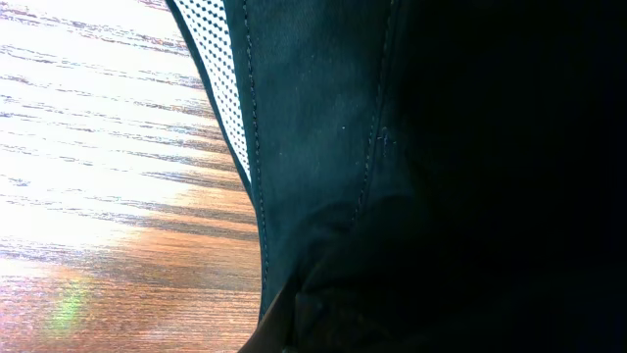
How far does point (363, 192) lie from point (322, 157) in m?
0.02

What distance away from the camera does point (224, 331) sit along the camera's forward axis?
0.494 ft

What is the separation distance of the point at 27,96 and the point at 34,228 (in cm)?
5.1

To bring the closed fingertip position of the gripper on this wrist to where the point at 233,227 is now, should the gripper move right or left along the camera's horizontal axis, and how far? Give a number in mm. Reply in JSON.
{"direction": "left", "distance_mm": 28}

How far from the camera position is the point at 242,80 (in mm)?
82

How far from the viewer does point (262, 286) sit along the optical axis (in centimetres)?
13.2

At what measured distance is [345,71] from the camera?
85 mm

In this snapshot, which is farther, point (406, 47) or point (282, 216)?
point (282, 216)

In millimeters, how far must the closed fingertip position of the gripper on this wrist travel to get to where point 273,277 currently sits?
33

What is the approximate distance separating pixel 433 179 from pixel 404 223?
0.02 meters

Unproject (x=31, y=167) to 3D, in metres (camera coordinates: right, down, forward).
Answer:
(-0.084, -0.003, 0.094)

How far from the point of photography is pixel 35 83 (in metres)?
0.08

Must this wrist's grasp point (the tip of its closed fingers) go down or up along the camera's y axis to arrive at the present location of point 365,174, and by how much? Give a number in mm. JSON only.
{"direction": "up", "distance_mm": 35}

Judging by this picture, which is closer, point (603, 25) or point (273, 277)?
point (603, 25)

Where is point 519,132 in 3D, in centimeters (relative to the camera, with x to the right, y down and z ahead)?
(6.4, -1.4, 9.7)

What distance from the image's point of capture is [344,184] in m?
0.10

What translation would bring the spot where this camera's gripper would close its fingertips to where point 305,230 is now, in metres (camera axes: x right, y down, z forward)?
(-0.002, -0.015, 0.016)

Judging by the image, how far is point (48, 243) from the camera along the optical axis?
4.40 inches

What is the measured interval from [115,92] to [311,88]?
52 millimetres

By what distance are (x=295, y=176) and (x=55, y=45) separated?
69 millimetres

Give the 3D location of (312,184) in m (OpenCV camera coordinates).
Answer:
(-0.001, 0.002, 0.103)

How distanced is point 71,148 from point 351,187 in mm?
84

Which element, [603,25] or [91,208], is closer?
[603,25]

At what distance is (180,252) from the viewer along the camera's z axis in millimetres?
118

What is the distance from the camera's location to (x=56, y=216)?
0.345 feet
